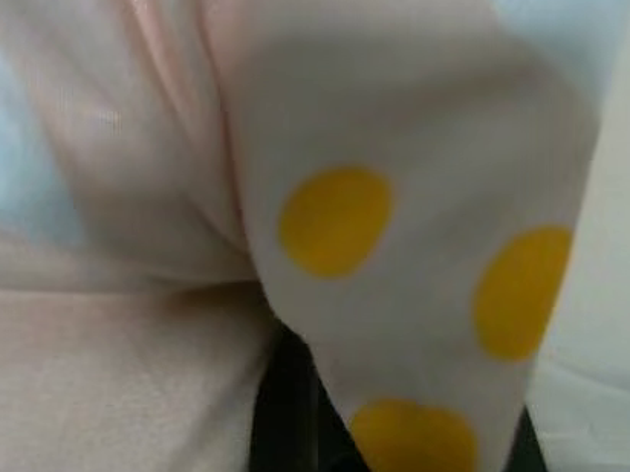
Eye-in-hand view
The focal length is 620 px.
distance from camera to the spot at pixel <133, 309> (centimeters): 8
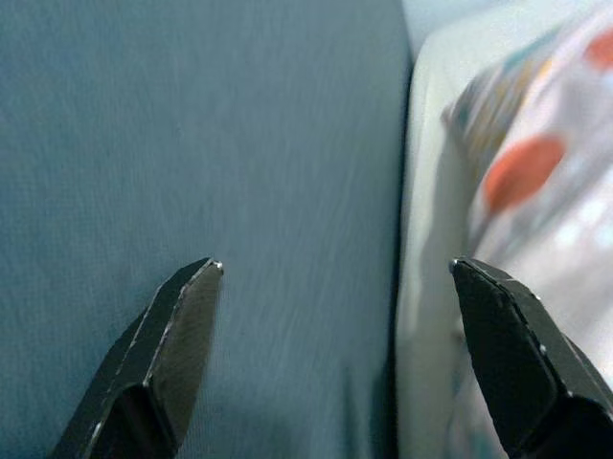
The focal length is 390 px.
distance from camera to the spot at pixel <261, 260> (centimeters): 15
